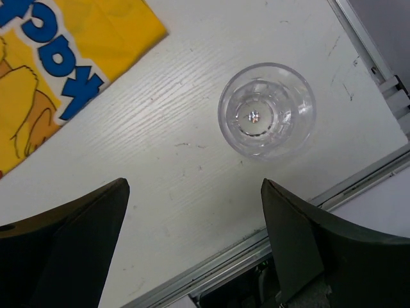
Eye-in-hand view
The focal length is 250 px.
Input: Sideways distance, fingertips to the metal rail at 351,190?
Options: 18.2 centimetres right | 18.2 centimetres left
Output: 18.2 centimetres right
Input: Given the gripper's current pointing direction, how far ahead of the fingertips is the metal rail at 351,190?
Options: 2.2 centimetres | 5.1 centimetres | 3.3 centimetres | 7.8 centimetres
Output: 7.8 centimetres
